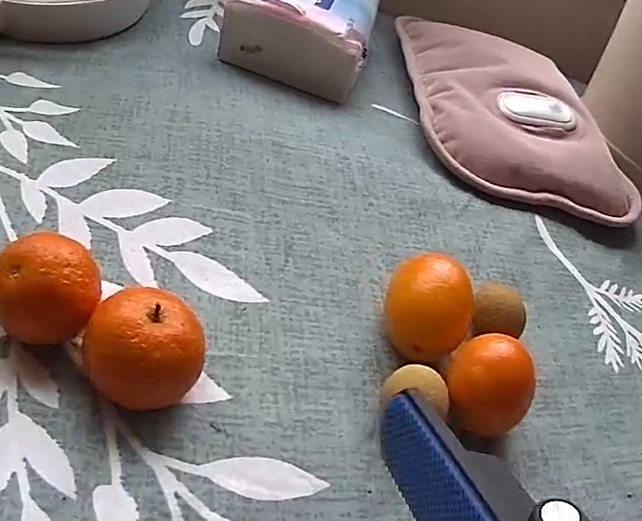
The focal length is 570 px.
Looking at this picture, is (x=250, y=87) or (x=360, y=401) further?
(x=250, y=87)

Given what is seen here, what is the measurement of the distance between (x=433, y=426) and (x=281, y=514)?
3.42 inches

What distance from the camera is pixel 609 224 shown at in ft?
1.13

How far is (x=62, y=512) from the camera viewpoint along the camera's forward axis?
0.470 feet

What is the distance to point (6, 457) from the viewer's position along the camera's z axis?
14.8cm

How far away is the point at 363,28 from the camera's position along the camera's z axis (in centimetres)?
36.9

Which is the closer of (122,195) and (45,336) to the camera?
(45,336)

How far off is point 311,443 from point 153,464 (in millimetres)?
55

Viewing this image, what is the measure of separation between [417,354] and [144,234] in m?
0.12

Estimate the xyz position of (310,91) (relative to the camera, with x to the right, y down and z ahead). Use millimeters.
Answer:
(-4, -110, 367)

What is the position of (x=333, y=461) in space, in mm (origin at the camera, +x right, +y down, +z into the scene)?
(7, 68, 189)

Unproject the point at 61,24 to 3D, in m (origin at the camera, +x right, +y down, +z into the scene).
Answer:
(-0.163, -0.157, 0.326)

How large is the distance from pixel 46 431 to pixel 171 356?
0.157ft

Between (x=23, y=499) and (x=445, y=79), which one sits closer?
(x=23, y=499)

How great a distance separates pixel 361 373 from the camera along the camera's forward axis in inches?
8.67

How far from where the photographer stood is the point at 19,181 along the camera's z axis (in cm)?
22.7

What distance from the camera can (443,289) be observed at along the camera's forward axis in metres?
0.22

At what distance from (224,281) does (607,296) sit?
22.5cm

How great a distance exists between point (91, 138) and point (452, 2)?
0.46 metres

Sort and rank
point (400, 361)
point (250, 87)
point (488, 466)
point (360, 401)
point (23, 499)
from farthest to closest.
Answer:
1. point (250, 87)
2. point (400, 361)
3. point (360, 401)
4. point (23, 499)
5. point (488, 466)

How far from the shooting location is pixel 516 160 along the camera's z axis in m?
0.34

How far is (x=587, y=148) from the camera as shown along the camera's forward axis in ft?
1.18

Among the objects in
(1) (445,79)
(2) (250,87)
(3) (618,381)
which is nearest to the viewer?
(3) (618,381)
